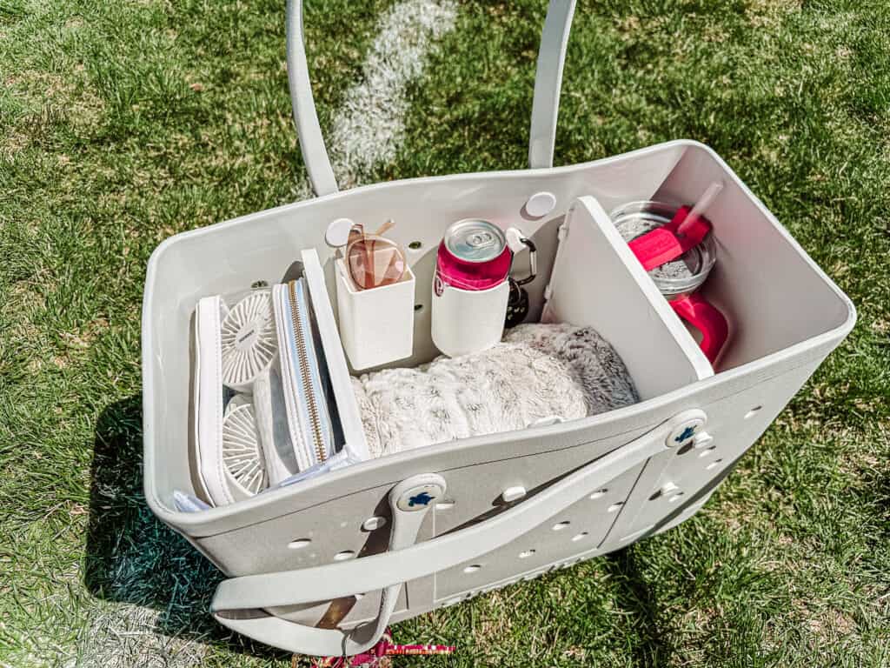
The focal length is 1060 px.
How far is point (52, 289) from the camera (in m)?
1.272
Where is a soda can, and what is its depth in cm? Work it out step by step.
Position in the image: (471, 288)
Edges: (461, 354), (480, 220)
Size in the image = sqrt((480 - 461)^2 + (354 - 220)^2) = 135 px
Actual size: about 11.8 cm
Distance from the camera = focal length * actual size / size in the image = 1060 * 11.8 / 135 = 92.7 cm
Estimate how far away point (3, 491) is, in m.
1.103
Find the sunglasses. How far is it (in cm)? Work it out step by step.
Position in the image: (374, 257)
Edges: (355, 223), (389, 284)
Size in the image = sqrt((389 - 355)^2 + (284 - 223)^2) = 70 px
Actual size: about 5.9 cm
Distance from the camera = focal length * actual size / size in the image = 1060 * 5.9 / 70 = 89.3 cm
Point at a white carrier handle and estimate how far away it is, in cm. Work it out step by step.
Position in the image: (416, 558)
Edges: (235, 630), (705, 419)
Size in the image = sqrt((705 - 235)^2 + (630 - 419)^2) = 515 px
Actual size: about 37.7 cm
Distance from the camera = focal length * actual size / size in the image = 1060 * 37.7 / 515 = 77.6 cm
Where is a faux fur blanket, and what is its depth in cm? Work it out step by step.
Position in the image: (494, 388)
Edges: (363, 415), (622, 362)
Size in the image = sqrt((622 - 363)^2 + (415 - 362)^2) = 264 px
Actual size: about 22.7 cm
Distance from the camera = focal length * actual size / size in the image = 1060 * 22.7 / 264 = 91.1 cm
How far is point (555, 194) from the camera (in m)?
0.973
